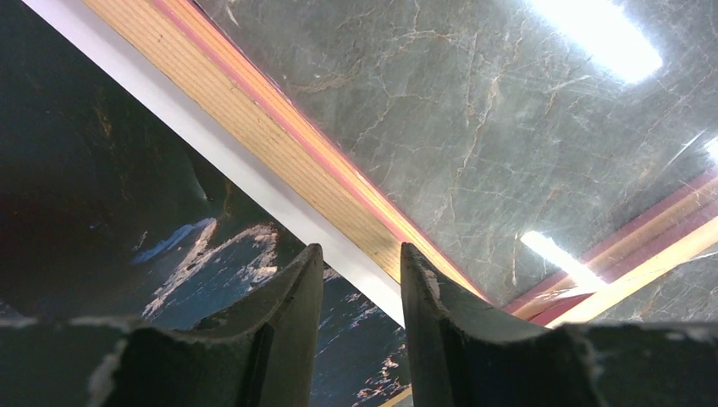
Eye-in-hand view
The z-distance from the camera to the spot at pixel x=639, y=263 is 7.0 inches.
Between the spot at pixel x=345, y=339 and the spot at pixel x=286, y=296, the nearer to the camera turns out to be the spot at pixel x=286, y=296.
Checking the spot at pixel x=680, y=266 against the spot at pixel x=489, y=36, the farther from the camera turns out to be the spot at pixel x=680, y=266.
The distance from the camera to the spot at pixel x=443, y=303 is 3.3 inches.
